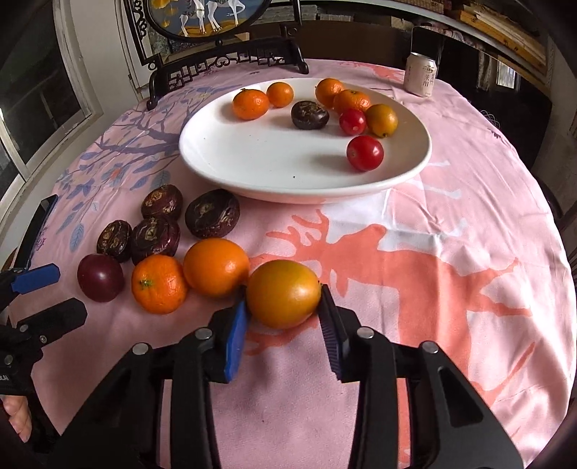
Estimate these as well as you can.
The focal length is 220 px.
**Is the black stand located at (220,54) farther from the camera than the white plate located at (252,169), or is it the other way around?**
the black stand

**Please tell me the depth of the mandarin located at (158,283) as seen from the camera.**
about 4 in

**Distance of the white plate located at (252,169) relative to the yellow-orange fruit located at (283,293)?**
about 5 in

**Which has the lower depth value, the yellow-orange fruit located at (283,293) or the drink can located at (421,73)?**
the yellow-orange fruit

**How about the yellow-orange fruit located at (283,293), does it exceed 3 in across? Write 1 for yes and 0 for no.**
0

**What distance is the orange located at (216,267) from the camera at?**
about 4 in

